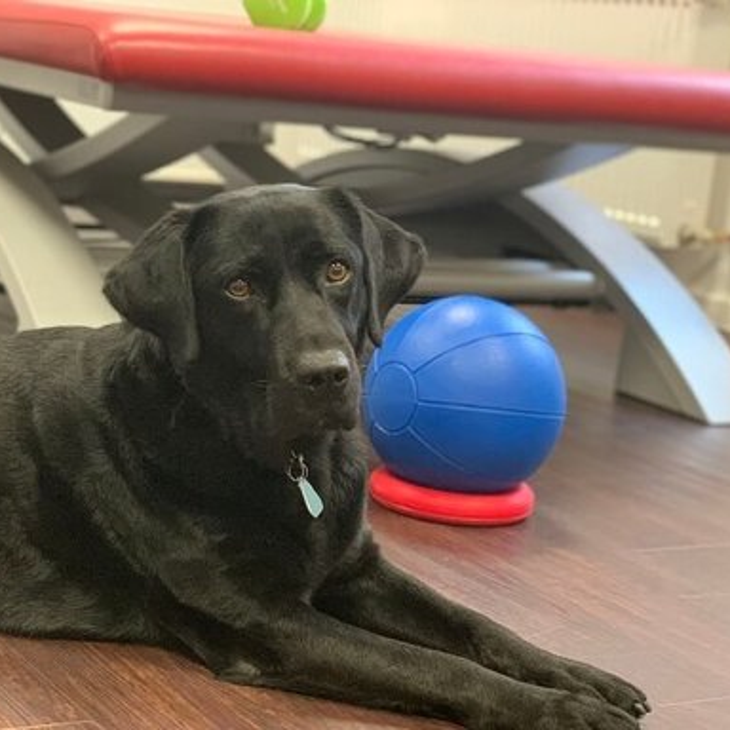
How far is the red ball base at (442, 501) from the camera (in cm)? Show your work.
Edge pixels: (369, 490), (533, 509)
Real span ≈ 28.5 cm
Span in the image = sqrt((533 - 369)^2 + (509 - 490)^2) = 165 px
Focal length ≈ 1430 px
Depth = focal length * real span / span in the image = 1430 * 28.5 / 165 = 247.0 cm
